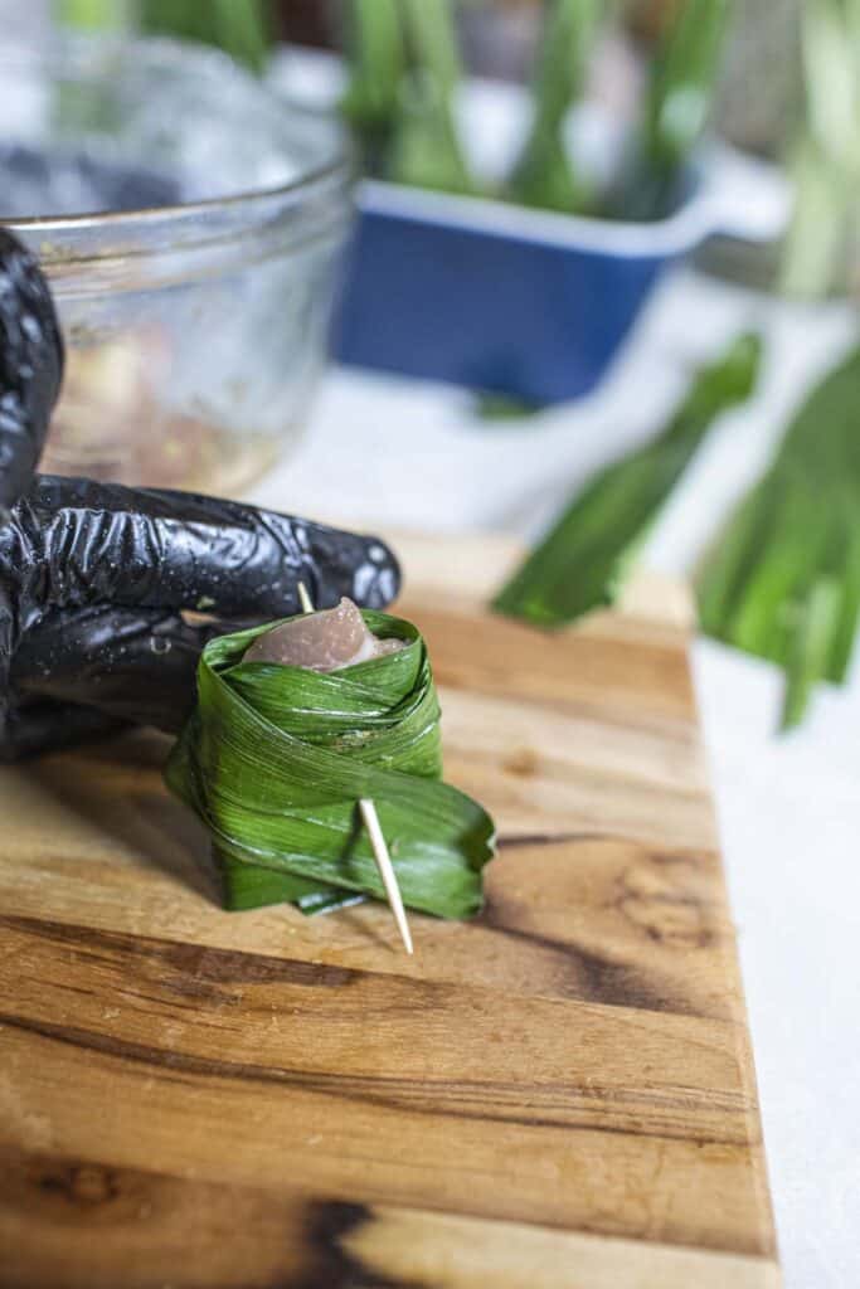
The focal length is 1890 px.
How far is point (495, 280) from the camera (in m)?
0.50
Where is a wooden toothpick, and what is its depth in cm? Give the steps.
Pixel: (375, 837)
Endpoints: (301, 582), (409, 953)
Span in pixels = sqrt((409 - 301)^2 + (953 - 582)^2) = 386 px
True span ≈ 6.3 cm
Distance = focal length * true span / span in pixels = 1890 * 6.3 / 386 = 30.8 cm
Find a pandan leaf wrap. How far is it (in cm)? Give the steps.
Pixel: (320, 773)
Endpoints: (199, 701), (480, 869)
Span in pixels = sqrt((480 - 199)^2 + (869 - 701)^2) = 327 px
True span ≈ 5.3 cm
Distance = focal length * true span / span in pixels = 1890 * 5.3 / 327 = 30.6 cm
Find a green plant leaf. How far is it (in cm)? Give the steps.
Pixel: (622, 504)
Endpoints: (526, 621), (758, 339)
Span in pixels = sqrt((758 - 526)^2 + (621 - 339)^2) = 365 px
True span ≈ 8.7 cm
Distance = focal length * true span / span in pixels = 1890 * 8.7 / 365 = 45.0 cm
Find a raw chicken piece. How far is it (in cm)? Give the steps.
Pixel: (321, 641)
Endpoints: (248, 650), (401, 641)
Span in pixels = sqrt((401 - 248)^2 + (650 - 641)^2) = 153 px
True span ≈ 2.5 cm
Distance = focal length * true span / span in pixels = 1890 * 2.5 / 153 = 30.9 cm
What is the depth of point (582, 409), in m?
0.56
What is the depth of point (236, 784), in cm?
30.6
